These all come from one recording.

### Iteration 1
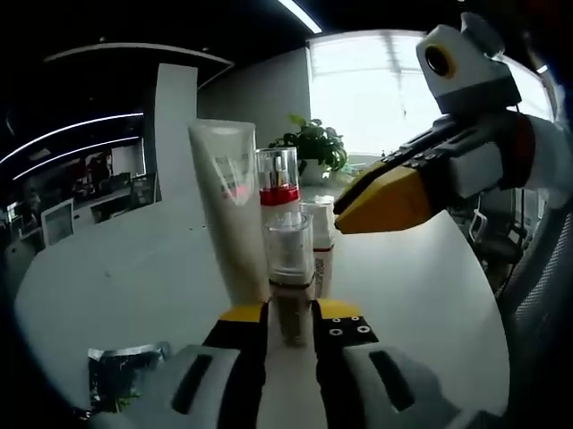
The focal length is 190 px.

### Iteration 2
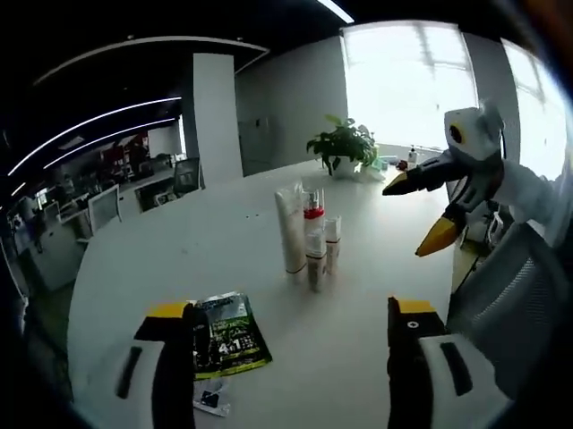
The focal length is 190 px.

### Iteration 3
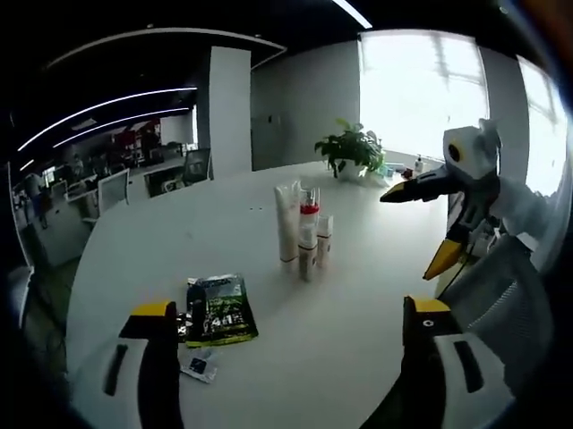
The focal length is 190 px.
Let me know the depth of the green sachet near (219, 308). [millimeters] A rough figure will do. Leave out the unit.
279

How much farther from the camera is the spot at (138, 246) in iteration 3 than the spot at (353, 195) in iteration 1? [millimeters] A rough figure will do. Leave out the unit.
309

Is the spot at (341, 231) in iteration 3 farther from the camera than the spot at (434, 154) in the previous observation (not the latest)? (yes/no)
No

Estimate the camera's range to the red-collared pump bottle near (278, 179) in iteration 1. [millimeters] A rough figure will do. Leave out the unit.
162

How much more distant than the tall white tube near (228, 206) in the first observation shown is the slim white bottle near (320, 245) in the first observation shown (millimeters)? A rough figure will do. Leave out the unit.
41

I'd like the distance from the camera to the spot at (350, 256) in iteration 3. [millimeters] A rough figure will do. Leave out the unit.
417

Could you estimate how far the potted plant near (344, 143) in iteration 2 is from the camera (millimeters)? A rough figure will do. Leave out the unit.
908

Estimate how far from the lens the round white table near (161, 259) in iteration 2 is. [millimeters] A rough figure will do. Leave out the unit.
416

